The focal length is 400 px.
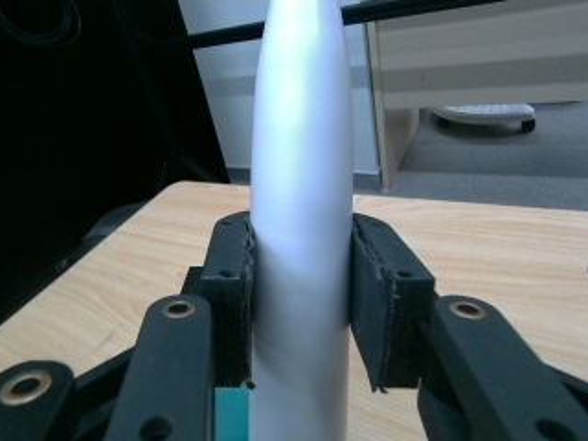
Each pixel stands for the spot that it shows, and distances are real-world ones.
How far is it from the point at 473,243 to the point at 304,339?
336 millimetres

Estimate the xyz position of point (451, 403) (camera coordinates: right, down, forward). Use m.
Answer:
(0.026, 0.031, 0.069)

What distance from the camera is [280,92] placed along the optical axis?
88 mm

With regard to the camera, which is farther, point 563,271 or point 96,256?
point 96,256

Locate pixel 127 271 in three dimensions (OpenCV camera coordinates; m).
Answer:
(-0.193, 0.059, 0.449)

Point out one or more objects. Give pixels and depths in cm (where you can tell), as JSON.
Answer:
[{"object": "white handle", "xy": [302, 212], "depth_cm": 9.0}, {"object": "teal cup", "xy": [232, 414]}]

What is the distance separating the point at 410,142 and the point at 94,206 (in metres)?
1.317

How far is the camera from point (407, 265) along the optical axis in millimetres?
80

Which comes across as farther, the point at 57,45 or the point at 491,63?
the point at 491,63

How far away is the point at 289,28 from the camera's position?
0.287ft

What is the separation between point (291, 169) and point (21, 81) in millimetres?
1211

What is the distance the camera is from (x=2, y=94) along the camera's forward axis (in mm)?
956

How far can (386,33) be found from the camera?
1257 millimetres

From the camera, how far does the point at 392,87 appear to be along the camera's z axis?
1.340 m

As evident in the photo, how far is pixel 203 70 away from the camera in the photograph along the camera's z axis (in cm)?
148.6

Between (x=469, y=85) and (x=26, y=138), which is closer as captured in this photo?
(x=26, y=138)

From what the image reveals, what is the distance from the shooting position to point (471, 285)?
34.5 cm

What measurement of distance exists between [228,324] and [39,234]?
123.8 centimetres
